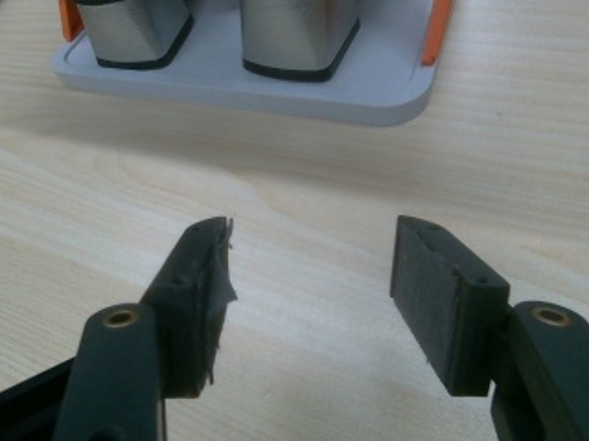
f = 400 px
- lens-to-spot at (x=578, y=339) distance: 0.063 m.
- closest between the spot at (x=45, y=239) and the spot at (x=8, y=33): The spot at (x=45, y=239).
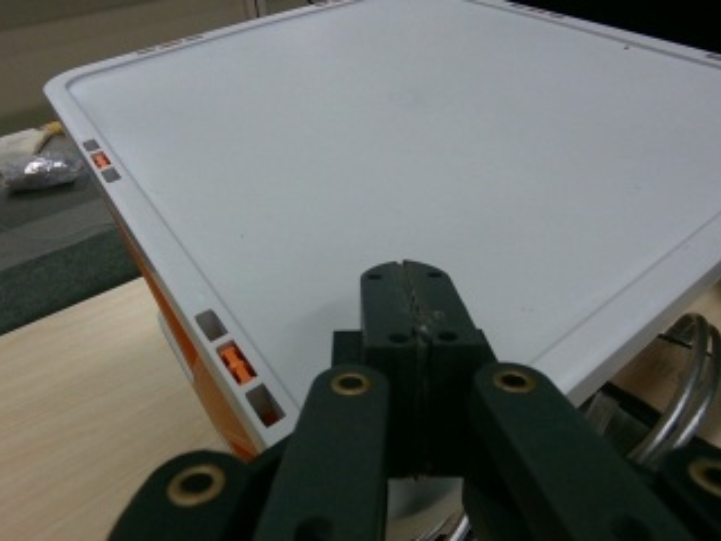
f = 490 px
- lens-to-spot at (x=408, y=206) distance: 0.142 m.
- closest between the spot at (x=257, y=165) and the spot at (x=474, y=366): The spot at (x=474, y=366).
